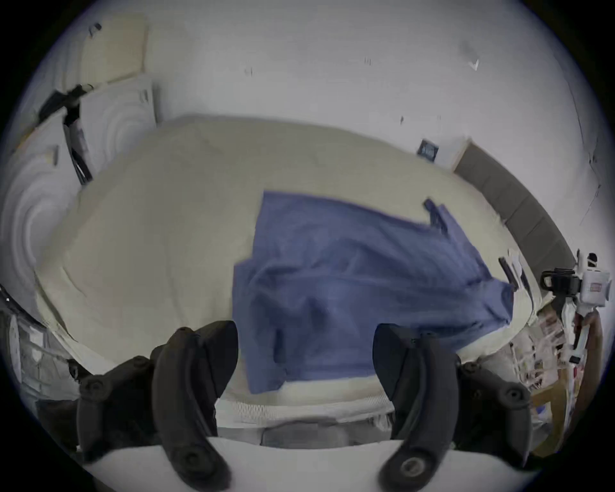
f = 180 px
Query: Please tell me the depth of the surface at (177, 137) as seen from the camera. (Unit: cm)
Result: 47.3cm.
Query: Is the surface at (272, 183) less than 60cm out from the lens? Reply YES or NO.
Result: YES.
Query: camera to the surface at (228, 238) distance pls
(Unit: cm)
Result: 26.4cm.
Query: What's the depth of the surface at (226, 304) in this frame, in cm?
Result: 20.6cm.
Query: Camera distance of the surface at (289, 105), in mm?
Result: 852mm.
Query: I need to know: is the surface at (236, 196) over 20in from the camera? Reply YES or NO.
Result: NO.
